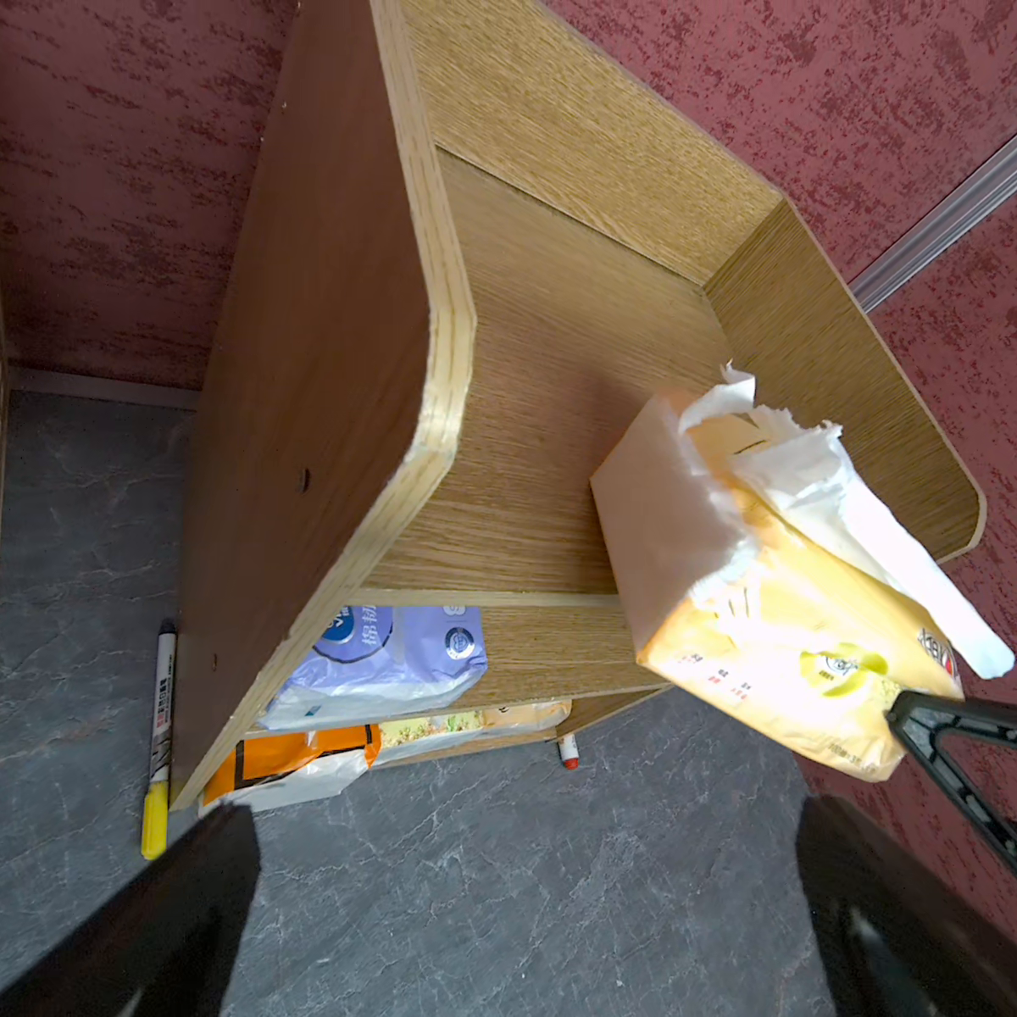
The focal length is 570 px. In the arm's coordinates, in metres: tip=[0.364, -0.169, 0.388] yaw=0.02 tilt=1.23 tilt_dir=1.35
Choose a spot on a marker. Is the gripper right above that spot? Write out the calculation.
Marker: at (154, 820)
Where the gripper would land: (185, 955)
Offset right in the picture: about -0.040 m
Offset up in the picture: about 0.062 m
Picture right, in the arm's axes = (cos(yaw), sin(yaw)) = (cos(0.02), sin(0.02)) = (1.000, 0.020)
Picture up, in the arm's axes = (-sin(yaw), cos(yaw)) = (-0.020, 1.000)
Move = offset right * picture right + offset up * picture up = -0.040 * (1.000, 0.020) + 0.062 * (-0.020, 1.000) = (-0.041, 0.061) m
Goal = tip + move = (0.364, -0.169) + (-0.041, 0.061) = (0.323, -0.108) m
Length of the move = sqrt((-0.041)^2 + 0.061^2) = 0.073 m
Lined up (within 0.02 m)? 0.073 >= 0.02, so no
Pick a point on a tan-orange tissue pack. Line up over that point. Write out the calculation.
Tan-orange tissue pack: at (798, 612)
Where the gripper would land: (185, 955)
Offset right in the picture: about 0.102 m
Offset up in the picture: about 0.069 m
Picture right, in the arm's axes = (cos(yaw), sin(yaw)) = (cos(0.02), sin(0.02)) = (1.000, 0.020)
Picture up, in the arm's axes = (-sin(yaw), cos(yaw)) = (-0.020, 1.000)
Move = offset right * picture right + offset up * picture up = 0.102 * (1.000, 0.020) + 0.069 * (-0.020, 1.000) = (0.101, 0.071) m
Goal = tip + move = (0.364, -0.169) + (0.101, 0.071) = (0.465, -0.098) m
Length of the move = sqrt(0.101^2 + 0.071^2) = 0.123 m
Already lined up (within 0.02 m)? 0.123 >= 0.02, so no
